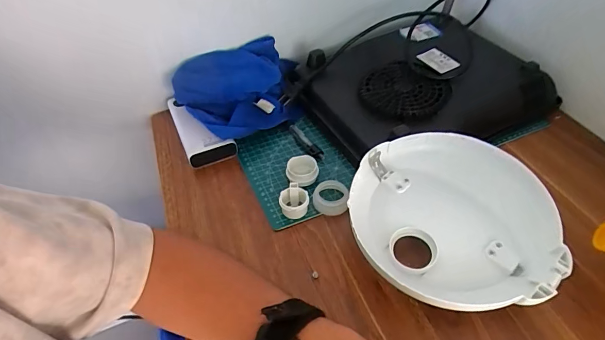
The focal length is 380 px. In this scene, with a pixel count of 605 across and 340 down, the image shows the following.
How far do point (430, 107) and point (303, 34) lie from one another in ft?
1.221

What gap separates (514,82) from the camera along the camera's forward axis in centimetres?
53.3

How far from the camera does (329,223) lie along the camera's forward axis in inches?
17.60

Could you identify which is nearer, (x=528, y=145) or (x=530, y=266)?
(x=530, y=266)

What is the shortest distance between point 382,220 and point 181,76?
0.363m

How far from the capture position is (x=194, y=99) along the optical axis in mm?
543

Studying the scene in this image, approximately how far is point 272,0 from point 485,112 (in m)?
0.372

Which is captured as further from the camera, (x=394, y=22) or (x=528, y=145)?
(x=394, y=22)

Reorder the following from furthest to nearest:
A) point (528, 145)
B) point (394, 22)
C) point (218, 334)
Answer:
point (394, 22) > point (528, 145) > point (218, 334)

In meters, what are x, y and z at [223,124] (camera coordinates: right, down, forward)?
(-0.108, -0.062, 0.516)

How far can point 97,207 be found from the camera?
332 millimetres

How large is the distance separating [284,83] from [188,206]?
0.238 m

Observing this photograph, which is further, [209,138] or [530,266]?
[209,138]

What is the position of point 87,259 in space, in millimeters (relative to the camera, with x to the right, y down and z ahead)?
(-160, 67, 281)

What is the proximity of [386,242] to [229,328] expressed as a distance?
0.617ft

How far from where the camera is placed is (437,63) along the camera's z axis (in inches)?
22.52

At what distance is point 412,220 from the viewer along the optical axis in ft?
1.335

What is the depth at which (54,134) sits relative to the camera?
2.254 feet

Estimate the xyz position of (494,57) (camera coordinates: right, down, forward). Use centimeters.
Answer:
(27.6, -16.2, 54.4)

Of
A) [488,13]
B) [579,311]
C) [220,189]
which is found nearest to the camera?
[579,311]

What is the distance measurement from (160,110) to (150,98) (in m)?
0.030

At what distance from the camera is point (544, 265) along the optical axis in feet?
1.182

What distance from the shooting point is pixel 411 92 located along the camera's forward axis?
52.5 centimetres
